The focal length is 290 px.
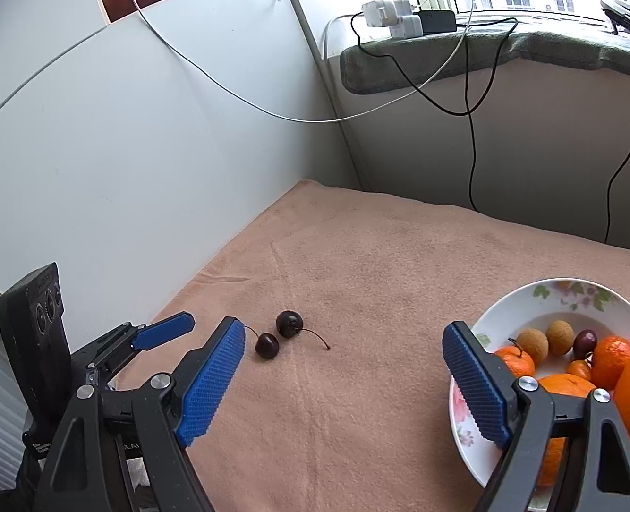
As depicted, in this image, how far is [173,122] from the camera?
1.048ft

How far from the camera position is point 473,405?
0.237ft

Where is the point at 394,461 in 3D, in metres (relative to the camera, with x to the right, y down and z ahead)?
(0.052, 0.146, 0.163)

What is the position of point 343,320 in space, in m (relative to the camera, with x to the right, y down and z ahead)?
(0.026, 0.063, 0.275)

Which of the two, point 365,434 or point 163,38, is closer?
point 365,434

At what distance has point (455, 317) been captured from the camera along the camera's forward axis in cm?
22.6

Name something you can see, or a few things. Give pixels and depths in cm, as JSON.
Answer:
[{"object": "white wall", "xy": [150, 159], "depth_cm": 31.5}, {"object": "cherries", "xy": [289, 323], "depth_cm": 27.7}, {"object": "bowl", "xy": [570, 285], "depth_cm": 16.3}]

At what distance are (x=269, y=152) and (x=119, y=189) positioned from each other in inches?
9.55

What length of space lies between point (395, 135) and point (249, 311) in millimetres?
366

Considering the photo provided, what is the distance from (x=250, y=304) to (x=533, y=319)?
0.297 metres

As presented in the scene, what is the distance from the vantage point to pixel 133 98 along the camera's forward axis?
0.269m

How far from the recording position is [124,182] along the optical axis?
298 mm

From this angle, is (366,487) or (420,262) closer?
(366,487)

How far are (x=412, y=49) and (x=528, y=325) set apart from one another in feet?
1.249

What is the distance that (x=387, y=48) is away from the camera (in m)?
0.346

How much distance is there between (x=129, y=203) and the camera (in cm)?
30.9

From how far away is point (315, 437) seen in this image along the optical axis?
0.199m

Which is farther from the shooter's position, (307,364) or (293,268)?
(293,268)
